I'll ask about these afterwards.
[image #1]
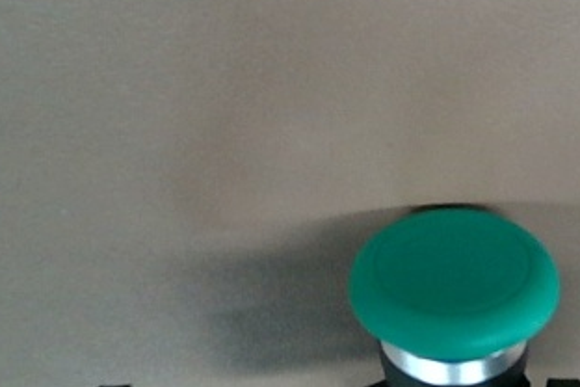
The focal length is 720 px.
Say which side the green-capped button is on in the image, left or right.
right
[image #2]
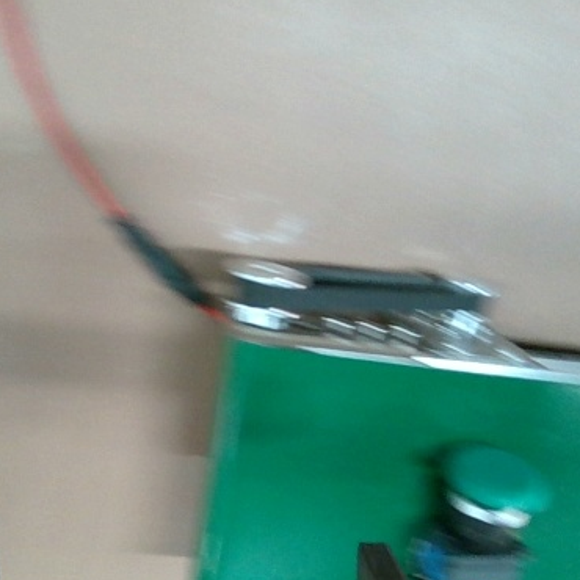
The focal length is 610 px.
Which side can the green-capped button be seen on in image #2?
right
